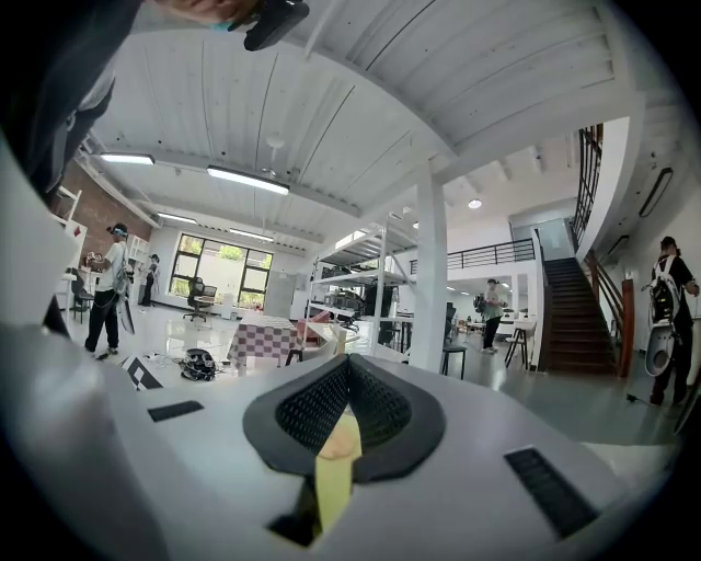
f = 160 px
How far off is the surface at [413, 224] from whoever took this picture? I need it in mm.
Depth: 6786 mm.
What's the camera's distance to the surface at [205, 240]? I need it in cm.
The camera is 445.6 cm from the surface at [205, 240].
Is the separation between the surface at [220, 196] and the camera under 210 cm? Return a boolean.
false
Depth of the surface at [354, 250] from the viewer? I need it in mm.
Roughly 2224 mm from the viewpoint.
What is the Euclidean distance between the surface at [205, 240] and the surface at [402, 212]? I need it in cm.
Close to 713.8 cm.
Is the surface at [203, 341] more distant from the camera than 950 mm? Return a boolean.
true
